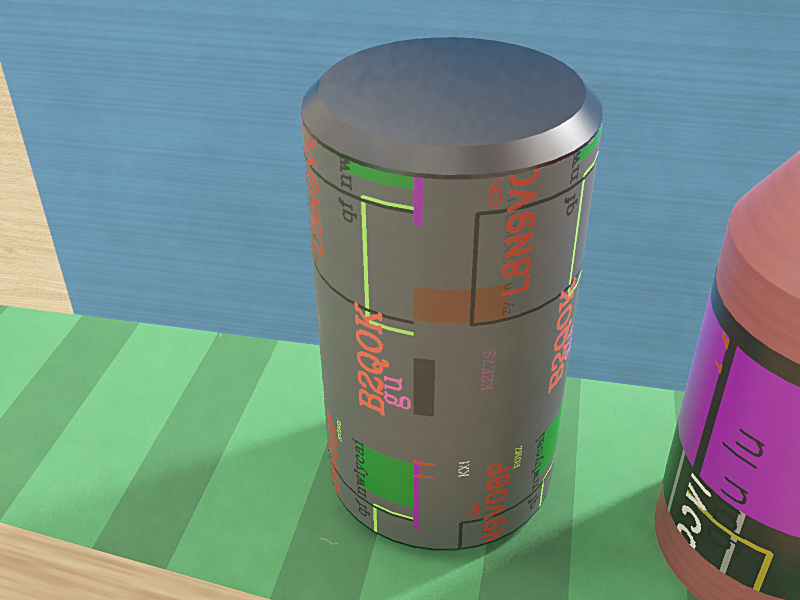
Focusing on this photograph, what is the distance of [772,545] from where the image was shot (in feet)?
0.66

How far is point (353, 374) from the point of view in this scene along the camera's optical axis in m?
0.21

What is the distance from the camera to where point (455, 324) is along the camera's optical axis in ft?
0.62

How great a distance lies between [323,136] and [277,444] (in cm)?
12.4

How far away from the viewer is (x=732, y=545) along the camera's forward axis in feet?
0.69

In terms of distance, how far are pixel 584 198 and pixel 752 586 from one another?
0.10 metres

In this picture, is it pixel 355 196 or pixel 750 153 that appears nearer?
pixel 355 196

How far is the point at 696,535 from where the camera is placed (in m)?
0.22

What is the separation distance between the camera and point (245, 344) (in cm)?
31.2

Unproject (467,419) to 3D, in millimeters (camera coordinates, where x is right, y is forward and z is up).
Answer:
(16, 207, -28)

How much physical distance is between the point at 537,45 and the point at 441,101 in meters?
0.33

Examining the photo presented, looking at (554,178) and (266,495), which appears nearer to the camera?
(554,178)

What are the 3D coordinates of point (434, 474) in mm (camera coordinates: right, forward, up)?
(9, 218, -43)

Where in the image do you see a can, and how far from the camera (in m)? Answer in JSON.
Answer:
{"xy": [447, 278], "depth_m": 0.182}

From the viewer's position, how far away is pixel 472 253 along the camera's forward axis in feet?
0.58

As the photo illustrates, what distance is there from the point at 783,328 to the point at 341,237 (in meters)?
0.09

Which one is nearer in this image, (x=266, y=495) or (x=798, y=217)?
(x=798, y=217)

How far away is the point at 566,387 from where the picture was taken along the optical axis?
0.29 m
